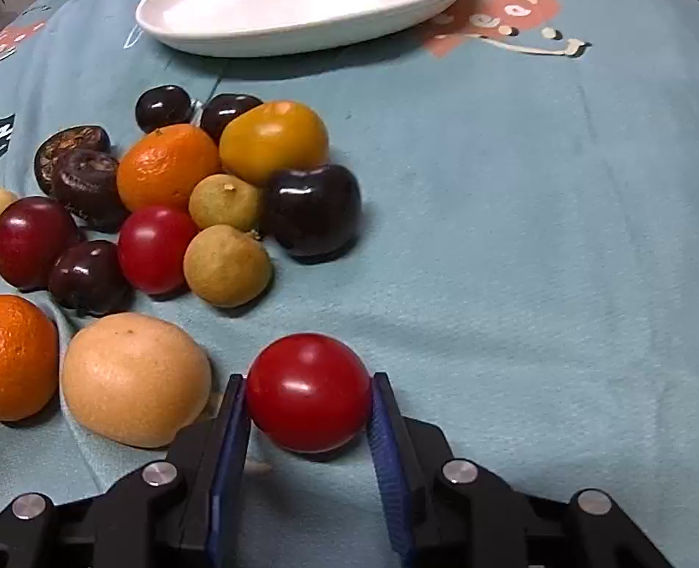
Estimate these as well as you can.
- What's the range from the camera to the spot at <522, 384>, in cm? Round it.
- 12 centimetres
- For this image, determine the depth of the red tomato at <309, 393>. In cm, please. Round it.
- 10 centimetres
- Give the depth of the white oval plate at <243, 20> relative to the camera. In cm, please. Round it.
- 28 centimetres
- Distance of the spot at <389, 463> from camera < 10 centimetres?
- yes
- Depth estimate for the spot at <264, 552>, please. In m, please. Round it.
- 0.10 metres
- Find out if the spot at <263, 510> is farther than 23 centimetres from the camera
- no
